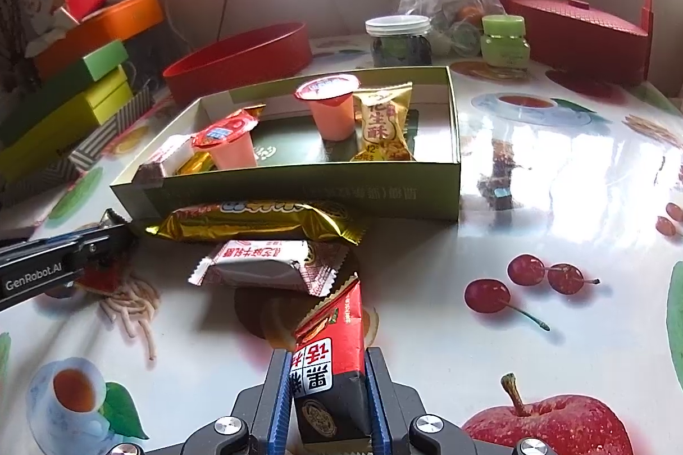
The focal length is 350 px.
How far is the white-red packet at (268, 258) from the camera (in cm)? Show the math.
Physical span ≈ 2.2 cm
Edges: (266, 286), (270, 240)
Apparent span = √((270 − 266)² + (286 − 240)²) = 46 px
Depth = focal length × physical span / apparent span = 350 × 2.2 / 46 = 16.7 cm
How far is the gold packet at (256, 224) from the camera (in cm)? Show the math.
Physical span ≈ 2.0 cm
Edges: (256, 201), (256, 239)
Apparent span = 239 − 201 = 38 px
Depth = focal length × physical span / apparent span = 350 × 2.0 / 38 = 18.4 cm
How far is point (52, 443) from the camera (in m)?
0.134
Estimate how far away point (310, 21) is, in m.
0.515
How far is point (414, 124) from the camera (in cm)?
24.0
